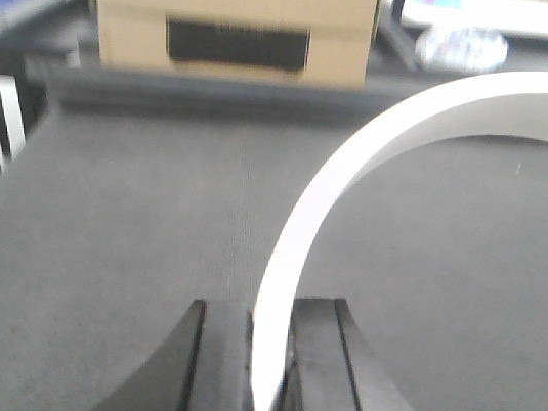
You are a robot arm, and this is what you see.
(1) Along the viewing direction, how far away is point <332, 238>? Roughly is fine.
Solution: 65 cm
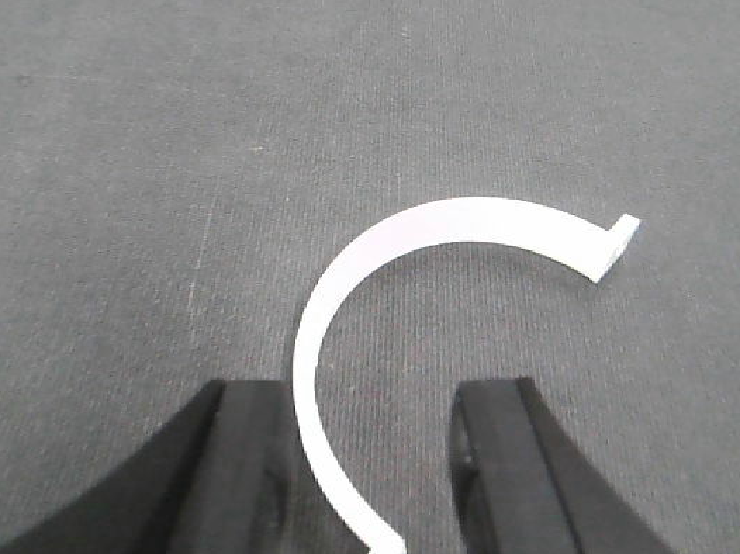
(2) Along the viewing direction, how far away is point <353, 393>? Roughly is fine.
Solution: 28 cm
